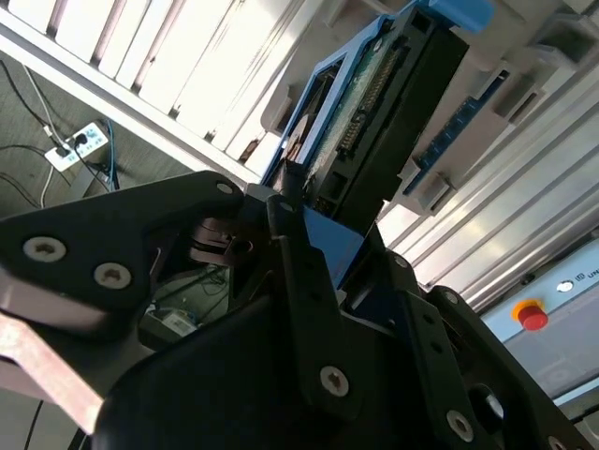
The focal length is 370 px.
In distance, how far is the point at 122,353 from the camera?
0.07m

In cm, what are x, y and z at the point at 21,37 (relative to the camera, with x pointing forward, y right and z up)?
(32.7, -24.6, 16.6)

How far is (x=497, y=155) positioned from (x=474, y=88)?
0.267 feet

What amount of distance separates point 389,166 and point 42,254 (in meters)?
0.10

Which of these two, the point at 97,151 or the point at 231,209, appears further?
the point at 97,151

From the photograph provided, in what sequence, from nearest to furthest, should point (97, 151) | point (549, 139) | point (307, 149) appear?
point (307, 149) < point (549, 139) < point (97, 151)

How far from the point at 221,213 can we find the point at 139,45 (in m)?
0.30

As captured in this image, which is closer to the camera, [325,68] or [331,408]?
[331,408]

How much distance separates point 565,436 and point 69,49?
0.42m

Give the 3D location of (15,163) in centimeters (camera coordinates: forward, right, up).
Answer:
(130.0, -100.0, 21.1)

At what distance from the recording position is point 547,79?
0.33m

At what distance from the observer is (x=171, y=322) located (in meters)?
1.64

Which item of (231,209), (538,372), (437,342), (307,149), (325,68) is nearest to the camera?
(437,342)

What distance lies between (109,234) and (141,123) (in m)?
0.33

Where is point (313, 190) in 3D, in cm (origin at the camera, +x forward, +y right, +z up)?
(13.5, 0.6, 1.2)

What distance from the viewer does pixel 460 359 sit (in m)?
0.11

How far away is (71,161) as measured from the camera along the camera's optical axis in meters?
1.26

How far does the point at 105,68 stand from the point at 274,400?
0.37m

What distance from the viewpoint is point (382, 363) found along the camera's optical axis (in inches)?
3.27

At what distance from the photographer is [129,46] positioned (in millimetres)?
330

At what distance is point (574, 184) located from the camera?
0.39 meters

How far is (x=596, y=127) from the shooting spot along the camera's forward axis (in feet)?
1.18

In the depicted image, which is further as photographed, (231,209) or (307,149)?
(307,149)
